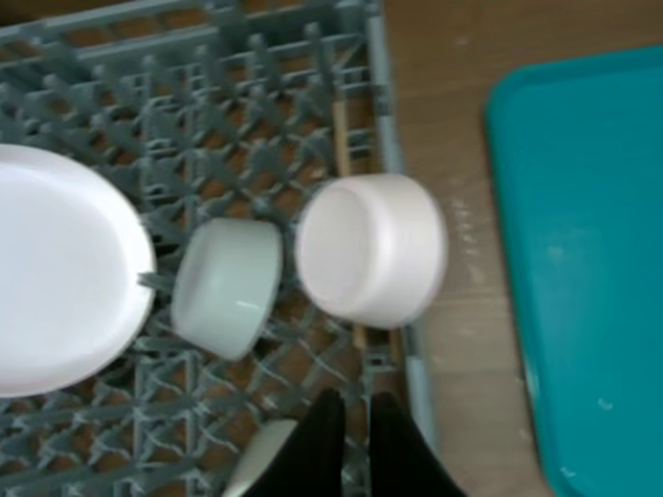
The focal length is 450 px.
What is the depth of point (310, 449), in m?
0.066
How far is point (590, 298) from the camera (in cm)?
39.7
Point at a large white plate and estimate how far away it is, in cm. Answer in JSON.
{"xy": [35, 253], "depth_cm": 34.8}
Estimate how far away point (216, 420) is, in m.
0.408
